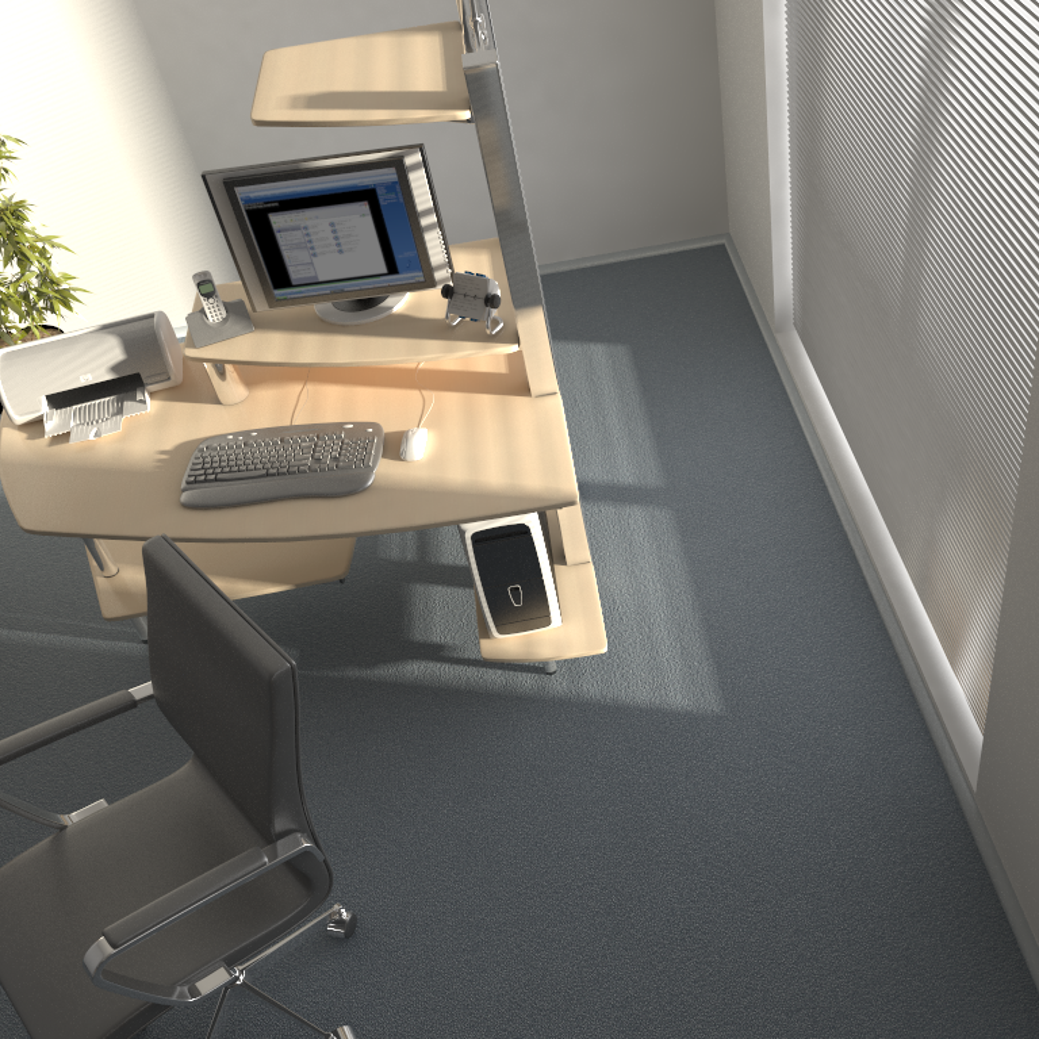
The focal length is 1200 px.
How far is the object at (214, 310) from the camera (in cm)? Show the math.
Opposite edges: (203, 270), (224, 340)
Actual size ≈ 18.4 cm
Size in pixels = √((224 - 203)² + (340 - 270)²) = 73 px
Distance from the camera = focal length · actual size / size in pixels = 1200 · 18.4 / 73 = 302.5 cm
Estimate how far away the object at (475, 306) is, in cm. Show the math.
Opposite edges: (488, 277), (488, 334)
Actual size ≈ 13.9 cm
Size in pixels = 334 - 277 = 57 px
Distance from the camera = focal length · actual size / size in pixels = 1200 · 13.9 / 57 = 292.6 cm
